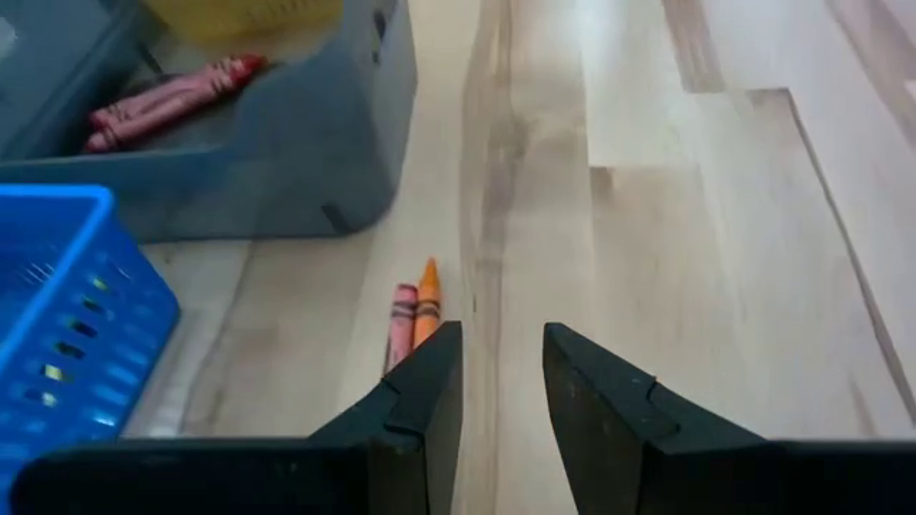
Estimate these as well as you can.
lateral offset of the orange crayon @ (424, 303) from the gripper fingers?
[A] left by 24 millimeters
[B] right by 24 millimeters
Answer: [A] left by 24 millimeters
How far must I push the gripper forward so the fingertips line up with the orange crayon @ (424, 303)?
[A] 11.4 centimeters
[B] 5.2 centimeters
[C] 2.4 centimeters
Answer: [B] 5.2 centimeters
